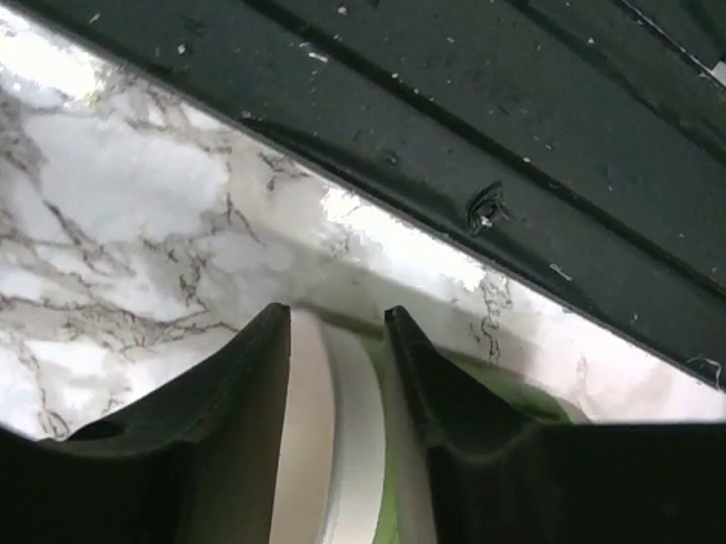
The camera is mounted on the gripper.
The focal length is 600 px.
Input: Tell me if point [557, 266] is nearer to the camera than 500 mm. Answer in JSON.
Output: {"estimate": true}
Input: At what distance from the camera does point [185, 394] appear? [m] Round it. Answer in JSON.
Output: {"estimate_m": 0.09}
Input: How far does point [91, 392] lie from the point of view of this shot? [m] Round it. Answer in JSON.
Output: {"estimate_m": 0.21}
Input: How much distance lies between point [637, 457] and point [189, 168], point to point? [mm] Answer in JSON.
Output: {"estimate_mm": 175}
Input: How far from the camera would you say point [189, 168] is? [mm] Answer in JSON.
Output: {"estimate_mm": 187}
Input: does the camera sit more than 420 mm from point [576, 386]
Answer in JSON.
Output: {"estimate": false}
